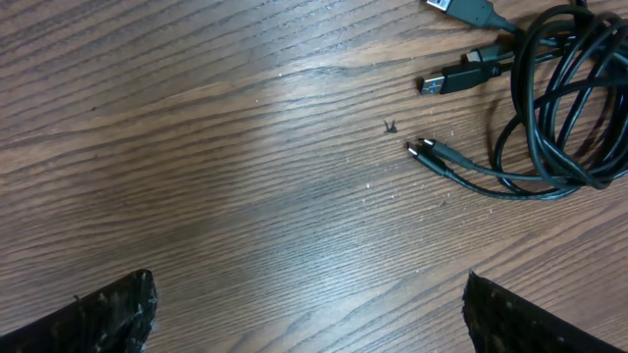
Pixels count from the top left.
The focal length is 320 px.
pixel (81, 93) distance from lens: 16.3 cm
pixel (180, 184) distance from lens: 18.5 cm
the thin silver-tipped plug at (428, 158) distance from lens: 19.8 cm
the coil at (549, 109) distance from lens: 18.9 cm
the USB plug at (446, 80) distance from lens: 18.3 cm
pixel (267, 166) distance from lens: 19.1 cm
